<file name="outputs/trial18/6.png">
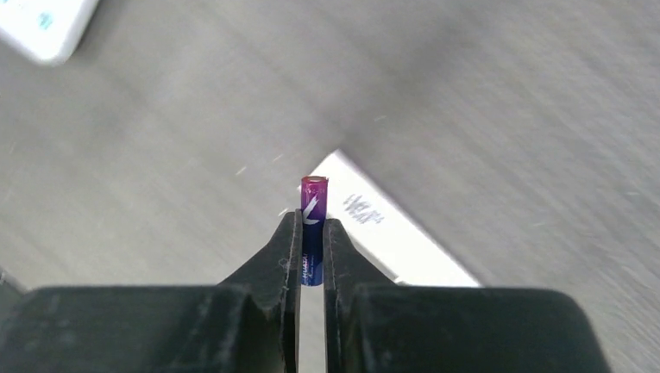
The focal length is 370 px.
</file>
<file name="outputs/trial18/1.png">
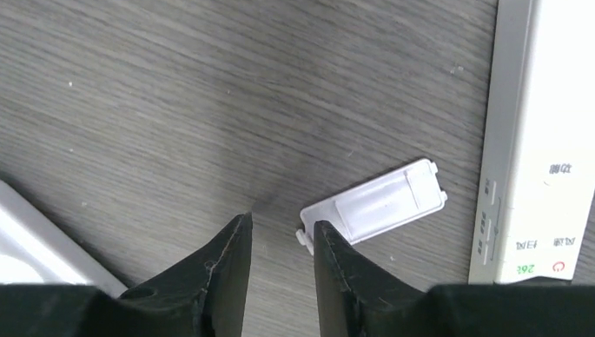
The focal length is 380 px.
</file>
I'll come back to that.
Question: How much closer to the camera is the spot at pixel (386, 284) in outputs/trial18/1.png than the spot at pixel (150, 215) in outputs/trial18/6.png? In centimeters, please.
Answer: 15.0 cm

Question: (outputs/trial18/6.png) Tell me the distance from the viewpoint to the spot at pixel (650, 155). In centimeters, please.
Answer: approx. 19.6 cm

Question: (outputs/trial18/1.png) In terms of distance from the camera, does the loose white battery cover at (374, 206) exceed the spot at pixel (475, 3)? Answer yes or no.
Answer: yes

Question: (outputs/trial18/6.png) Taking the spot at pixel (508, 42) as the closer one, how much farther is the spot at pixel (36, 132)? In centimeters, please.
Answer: approx. 3.5 cm

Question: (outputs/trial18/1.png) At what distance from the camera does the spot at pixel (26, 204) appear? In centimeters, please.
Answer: approx. 14.6 cm

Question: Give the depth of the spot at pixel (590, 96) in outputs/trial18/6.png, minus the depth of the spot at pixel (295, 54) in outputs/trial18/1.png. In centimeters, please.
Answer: 5.9 cm

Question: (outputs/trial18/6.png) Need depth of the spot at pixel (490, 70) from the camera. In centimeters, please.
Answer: approx. 19.4 cm

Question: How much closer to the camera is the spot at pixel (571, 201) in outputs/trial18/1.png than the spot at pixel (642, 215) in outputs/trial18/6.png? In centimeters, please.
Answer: 7.5 cm

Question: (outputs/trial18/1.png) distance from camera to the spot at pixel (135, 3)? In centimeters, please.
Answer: approx. 12.6 cm

